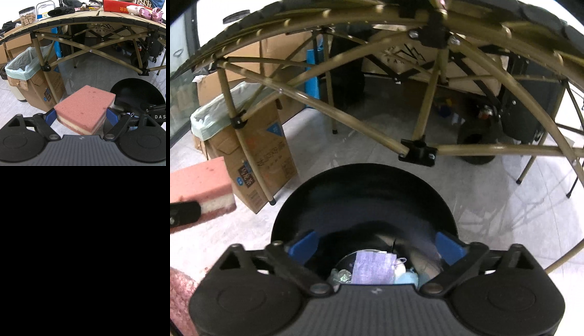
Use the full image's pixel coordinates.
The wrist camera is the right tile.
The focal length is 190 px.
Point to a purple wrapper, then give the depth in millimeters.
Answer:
(373,268), 385 millimeters

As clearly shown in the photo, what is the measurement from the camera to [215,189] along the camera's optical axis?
120mm

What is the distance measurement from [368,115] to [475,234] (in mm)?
753

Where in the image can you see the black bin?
(364, 196)

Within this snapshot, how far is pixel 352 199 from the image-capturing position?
311 mm

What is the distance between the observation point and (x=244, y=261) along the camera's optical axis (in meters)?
0.06

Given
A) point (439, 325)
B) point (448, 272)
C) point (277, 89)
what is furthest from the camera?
point (277, 89)

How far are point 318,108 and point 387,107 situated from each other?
2.837 ft

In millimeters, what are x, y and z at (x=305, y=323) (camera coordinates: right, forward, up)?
(-19, 38, -36)

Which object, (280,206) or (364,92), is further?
(364,92)

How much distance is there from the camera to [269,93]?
1.363ft

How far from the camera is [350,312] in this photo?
0.147 ft

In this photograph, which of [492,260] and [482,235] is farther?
[482,235]

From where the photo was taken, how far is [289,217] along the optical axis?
0.23 meters

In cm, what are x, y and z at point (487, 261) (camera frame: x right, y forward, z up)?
(4.9, 7.3, -3.4)

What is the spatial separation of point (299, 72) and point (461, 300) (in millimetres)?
1094

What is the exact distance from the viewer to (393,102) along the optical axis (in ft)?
3.47

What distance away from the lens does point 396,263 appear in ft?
1.28

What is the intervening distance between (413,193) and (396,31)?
1.957 feet
